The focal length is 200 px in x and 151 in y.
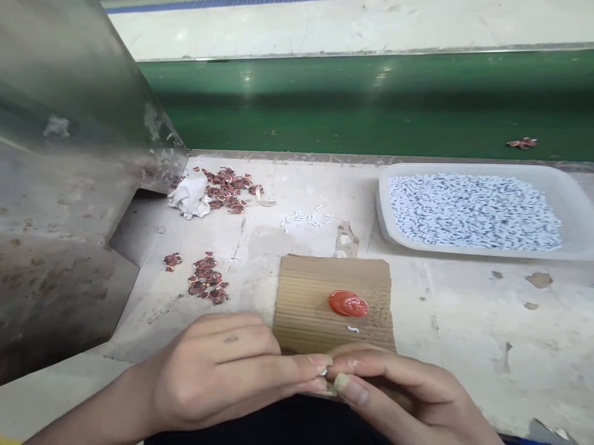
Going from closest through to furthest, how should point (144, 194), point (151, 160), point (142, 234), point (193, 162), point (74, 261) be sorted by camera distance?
1. point (74, 261)
2. point (151, 160)
3. point (142, 234)
4. point (144, 194)
5. point (193, 162)

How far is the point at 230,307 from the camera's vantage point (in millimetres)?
240

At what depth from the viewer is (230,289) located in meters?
0.25

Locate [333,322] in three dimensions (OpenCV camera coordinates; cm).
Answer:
(4.1, 16.0, 25.2)

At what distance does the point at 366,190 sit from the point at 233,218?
0.22 meters

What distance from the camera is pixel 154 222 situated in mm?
272

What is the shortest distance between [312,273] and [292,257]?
0.04m

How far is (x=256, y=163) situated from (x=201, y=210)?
0.15m

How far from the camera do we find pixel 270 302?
25.2cm

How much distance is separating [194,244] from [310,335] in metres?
0.22

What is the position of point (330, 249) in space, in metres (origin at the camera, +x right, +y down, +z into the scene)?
(0.044, 0.051, 0.298)

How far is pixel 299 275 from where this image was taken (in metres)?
0.27

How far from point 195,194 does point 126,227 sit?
0.472 feet

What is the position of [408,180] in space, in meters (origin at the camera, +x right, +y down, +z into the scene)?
(0.146, -0.077, 0.318)

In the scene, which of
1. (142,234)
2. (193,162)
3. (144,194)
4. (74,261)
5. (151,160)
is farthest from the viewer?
(193,162)

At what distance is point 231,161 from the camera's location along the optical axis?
13.21 inches

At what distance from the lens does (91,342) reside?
0.550 feet

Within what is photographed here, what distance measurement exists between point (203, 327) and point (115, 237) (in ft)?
0.86

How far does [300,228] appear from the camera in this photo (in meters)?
0.30

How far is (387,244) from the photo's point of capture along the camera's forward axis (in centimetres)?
31.7

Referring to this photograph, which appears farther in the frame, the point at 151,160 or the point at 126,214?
the point at 126,214

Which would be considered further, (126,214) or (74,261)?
(126,214)

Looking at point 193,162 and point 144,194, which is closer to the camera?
point 144,194
